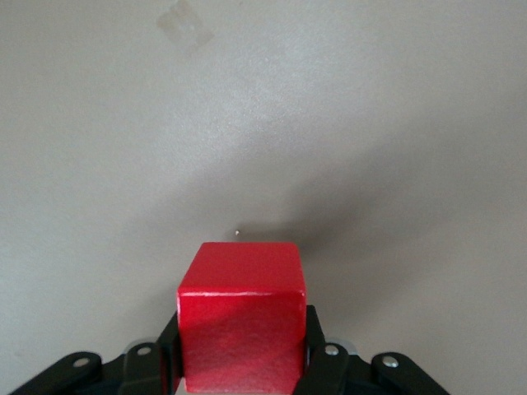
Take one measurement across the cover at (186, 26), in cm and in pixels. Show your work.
Real span: about 2.2 cm
Edge pixels: (170, 40), (199, 16)
Span in pixels = sqrt((199 - 170)^2 + (40 - 16)^2) = 38 px
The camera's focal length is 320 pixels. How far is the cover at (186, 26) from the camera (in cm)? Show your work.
Depth = focal length * real span / span in pixels = 320 * 2.2 / 38 = 18.5 cm
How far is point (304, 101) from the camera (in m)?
0.199
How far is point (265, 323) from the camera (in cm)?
12.7
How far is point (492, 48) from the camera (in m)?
0.195
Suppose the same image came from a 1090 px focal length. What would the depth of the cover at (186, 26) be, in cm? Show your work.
Depth = focal length * real span / span in pixels = 1090 * 2.2 / 38 = 63.1 cm
